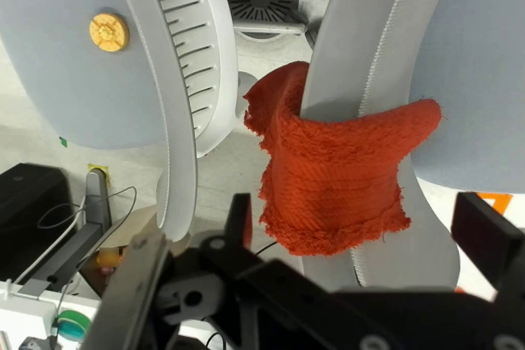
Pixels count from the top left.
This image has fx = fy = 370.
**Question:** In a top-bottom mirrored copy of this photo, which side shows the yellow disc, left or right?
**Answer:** Left.

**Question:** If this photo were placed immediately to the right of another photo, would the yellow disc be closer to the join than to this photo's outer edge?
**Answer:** Yes.

